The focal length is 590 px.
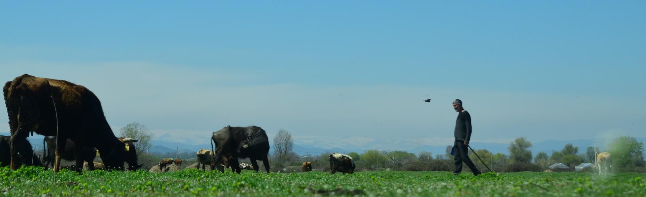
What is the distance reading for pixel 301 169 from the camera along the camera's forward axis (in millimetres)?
54906

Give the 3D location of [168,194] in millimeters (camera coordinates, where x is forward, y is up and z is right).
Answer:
(11453, -1860, -3002)

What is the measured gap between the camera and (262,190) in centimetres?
1113

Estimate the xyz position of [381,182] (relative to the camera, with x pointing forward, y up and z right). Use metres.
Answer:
(13.41, -1.92, 1.34)

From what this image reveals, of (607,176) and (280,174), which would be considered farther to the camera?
(280,174)

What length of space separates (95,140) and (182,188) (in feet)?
41.3

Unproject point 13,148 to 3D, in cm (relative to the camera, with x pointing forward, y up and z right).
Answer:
(1984, -167, -1042)

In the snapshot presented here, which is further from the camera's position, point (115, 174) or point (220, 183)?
point (115, 174)

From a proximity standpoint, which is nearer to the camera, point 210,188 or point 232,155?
point 210,188

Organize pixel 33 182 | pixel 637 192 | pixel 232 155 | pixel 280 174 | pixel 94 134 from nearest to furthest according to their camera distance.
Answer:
pixel 637 192
pixel 33 182
pixel 280 174
pixel 94 134
pixel 232 155

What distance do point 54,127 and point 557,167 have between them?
181ft

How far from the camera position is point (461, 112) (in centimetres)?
1838

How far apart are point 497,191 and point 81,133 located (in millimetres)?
16715

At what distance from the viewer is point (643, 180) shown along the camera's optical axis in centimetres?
1259

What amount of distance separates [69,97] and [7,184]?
5613 millimetres

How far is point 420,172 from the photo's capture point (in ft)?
132

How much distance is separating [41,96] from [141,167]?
31.3ft

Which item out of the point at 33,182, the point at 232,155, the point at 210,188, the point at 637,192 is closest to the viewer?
the point at 637,192

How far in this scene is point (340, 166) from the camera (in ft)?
98.1

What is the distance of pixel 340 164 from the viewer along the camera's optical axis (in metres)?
29.9

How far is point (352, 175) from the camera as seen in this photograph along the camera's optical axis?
17812 mm

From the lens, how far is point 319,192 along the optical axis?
414 inches

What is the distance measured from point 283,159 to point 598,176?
6655 cm
